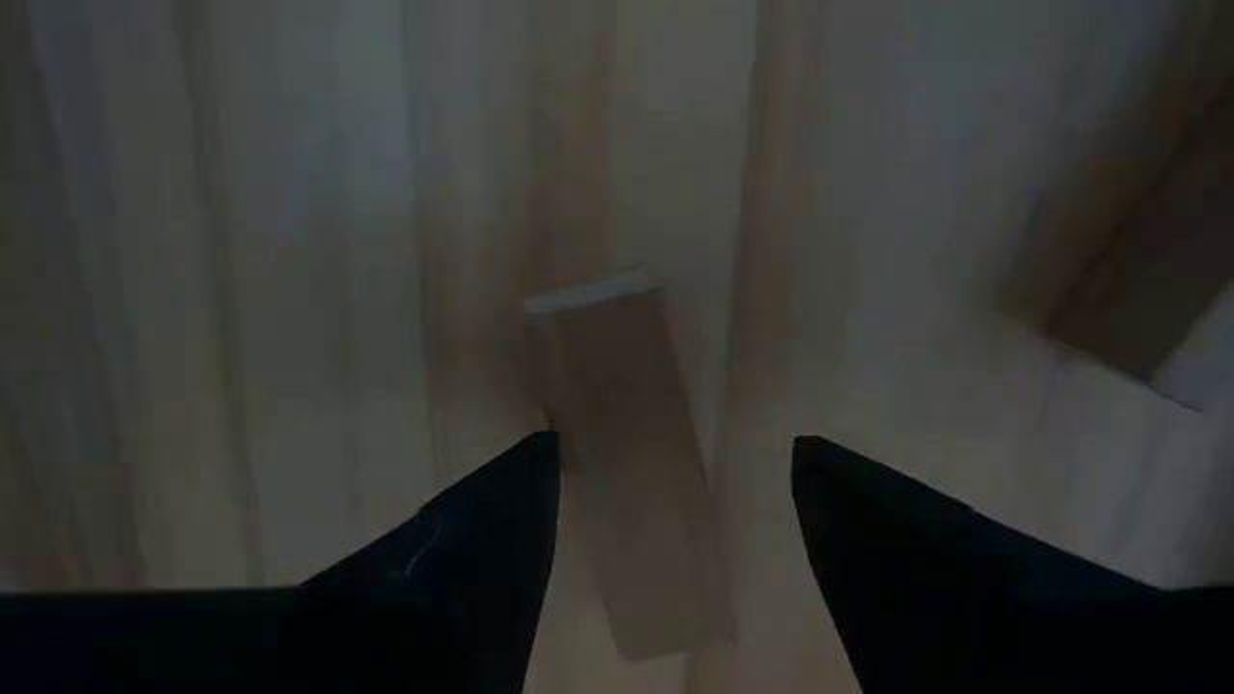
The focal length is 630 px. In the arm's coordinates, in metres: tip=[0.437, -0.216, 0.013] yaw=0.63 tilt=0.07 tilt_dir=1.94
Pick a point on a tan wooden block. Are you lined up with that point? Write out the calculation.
Tan wooden block: at (621, 434)
Going straight down, the gripper lands at: (678, 434)
Error right in the image: about -0.010 m
Error up in the image: about 0.000 m
Image right, in the arm's axes = (cos(yaw), sin(yaw)) = (cos(0.63), sin(0.63)) = (0.808, 0.589)
Image up, in the arm's axes = (-sin(yaw), cos(yaw)) = (-0.589, 0.808)
Move = error right * image right + error up * image up = -0.010 * (0.808, 0.589) + 0.000 * (-0.589, 0.808) = (-0.008, -0.006) m
Target = tip + move = (0.437, -0.216) + (-0.008, -0.006) = (0.429, -0.222) m
Length of the move = sqrt((-0.008)^2 + (-0.006)^2) = 0.010 m
Lined up (within 0.02 m)? 0.010 < 0.02, so yes
